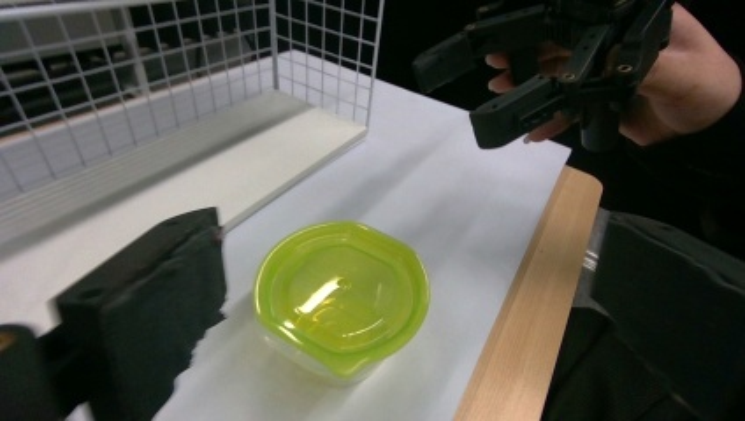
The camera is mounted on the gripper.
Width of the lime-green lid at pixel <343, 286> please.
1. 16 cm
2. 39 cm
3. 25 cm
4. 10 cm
4
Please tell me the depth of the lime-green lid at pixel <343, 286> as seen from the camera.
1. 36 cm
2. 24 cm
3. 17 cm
2
